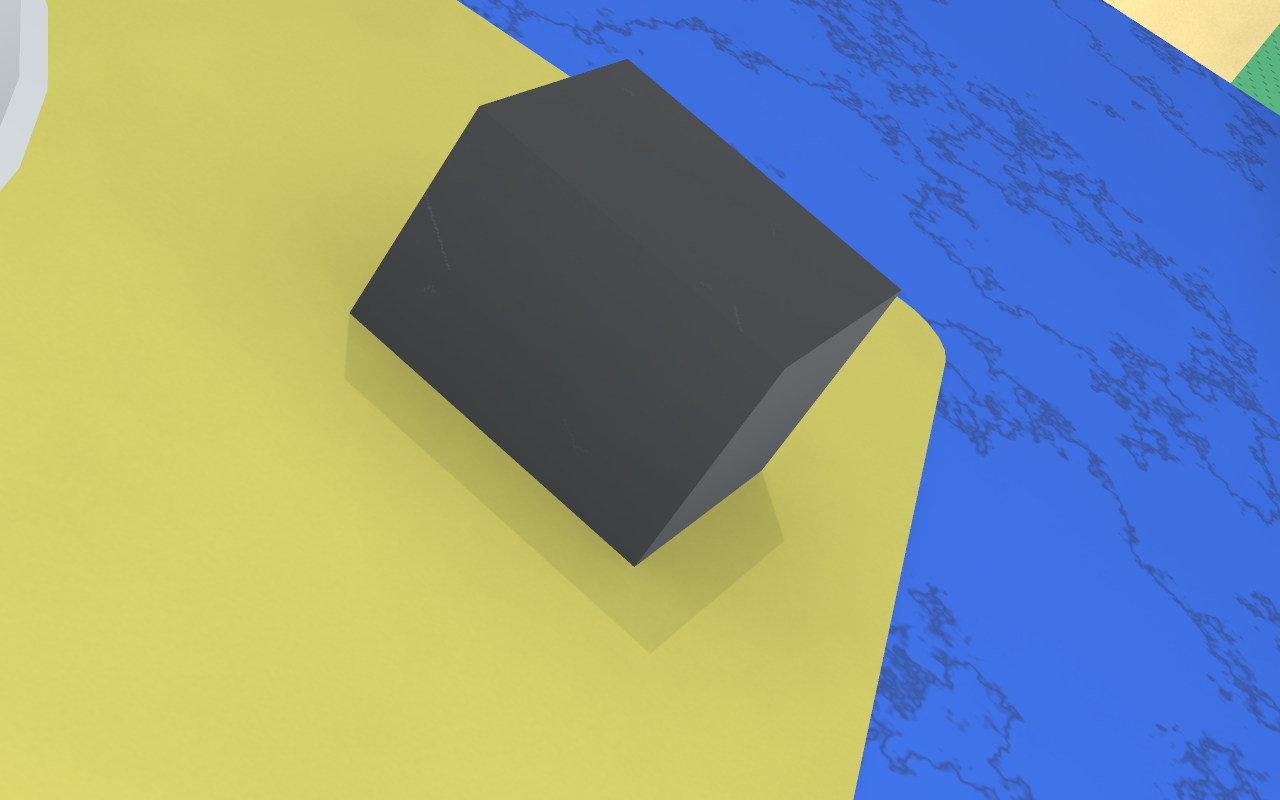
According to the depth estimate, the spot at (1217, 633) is 0.42 meters from the camera.
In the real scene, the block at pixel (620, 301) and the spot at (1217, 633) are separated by 0.15 meters, point to point.
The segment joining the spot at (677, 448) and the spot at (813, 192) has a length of 0.16 meters.
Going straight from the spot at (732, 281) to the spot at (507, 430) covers 0.04 meters.
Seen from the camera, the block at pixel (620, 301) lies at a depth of 0.32 meters.
